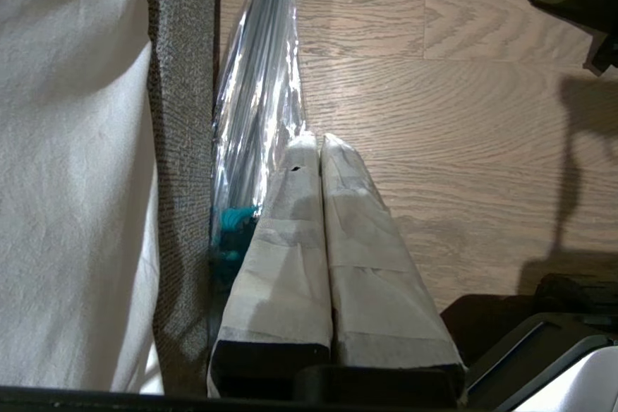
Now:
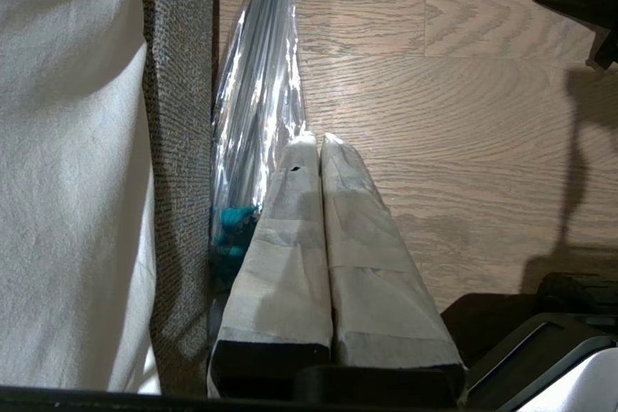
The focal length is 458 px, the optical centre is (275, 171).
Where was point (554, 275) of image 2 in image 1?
[552, 276]
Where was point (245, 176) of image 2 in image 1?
[246, 176]
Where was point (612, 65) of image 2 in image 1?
[609, 68]
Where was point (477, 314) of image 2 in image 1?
[475, 315]
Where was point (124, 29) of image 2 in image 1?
[130, 28]
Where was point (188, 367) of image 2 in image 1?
[188, 366]
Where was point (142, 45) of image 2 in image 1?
[147, 44]
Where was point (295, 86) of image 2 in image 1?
[295, 88]
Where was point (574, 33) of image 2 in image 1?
[572, 36]
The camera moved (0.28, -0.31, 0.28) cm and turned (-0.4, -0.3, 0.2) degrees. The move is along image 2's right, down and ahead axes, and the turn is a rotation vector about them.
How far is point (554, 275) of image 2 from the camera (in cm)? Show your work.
Match in image 1: (552, 276)
Lens distortion: small
With the camera's turn undone = (552, 276) rotated by (0.4, 0.3, -0.2) degrees = (555, 272)
Shift in y = 272 - 275 = -3 px, too small to triangulate
Depth by eye: about 57.4 cm
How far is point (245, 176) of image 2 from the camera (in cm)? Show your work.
Match in image 1: (246, 176)
Lens distortion: small
With the camera's turn undone = (246, 176) rotated by (0.4, 0.3, -0.2) degrees = (248, 173)
Shift in x = 248 - 245 = 3 px, too small to triangulate
Depth by eye: about 51.9 cm
